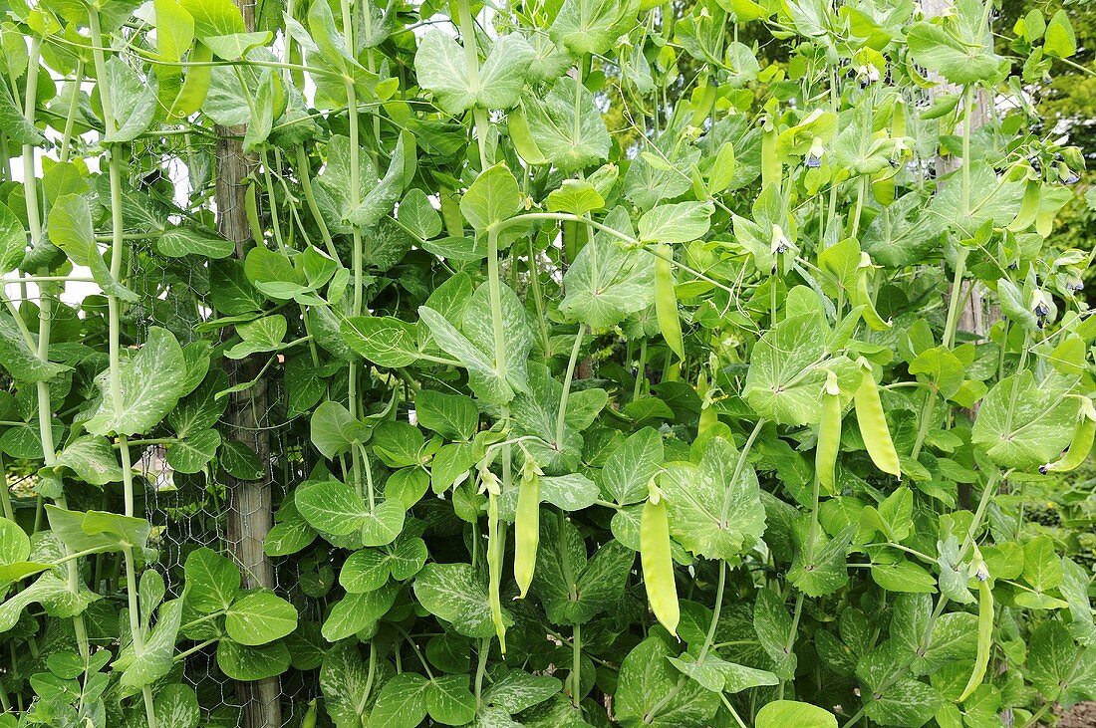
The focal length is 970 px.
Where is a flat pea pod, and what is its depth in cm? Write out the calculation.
Position in the image: (495, 564)
Edges: (489, 487), (504, 653)
Apparent size = √((504 - 489)² + (653 - 487)²) = 167 px
Physical size ≈ 8.4 cm
Distance from the camera = focal length · physical size / apparent size = 970 · 8.4 / 167 = 48.8 cm
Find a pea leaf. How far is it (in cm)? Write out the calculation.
Position in the image: (713, 503)
Edges: (708, 442), (730, 559)
Apparent size = √((730 - 708)² + (559 - 442)²) = 119 px
Physical size ≈ 6.8 cm
Distance from the camera = focal length · physical size / apparent size = 970 · 6.8 / 119 = 55.4 cm
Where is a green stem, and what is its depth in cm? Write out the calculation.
Position in the image: (116, 337)
Edges: (94, 8), (153, 725)
Apparent size = √((153 - 94)² + (725 - 8)²) = 719 px
Physical size ≈ 42.1 cm
Distance from the camera = focal length · physical size / apparent size = 970 · 42.1 / 719 = 56.8 cm
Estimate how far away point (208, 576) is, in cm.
60.9
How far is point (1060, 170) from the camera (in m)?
0.72
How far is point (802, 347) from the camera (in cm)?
53.4
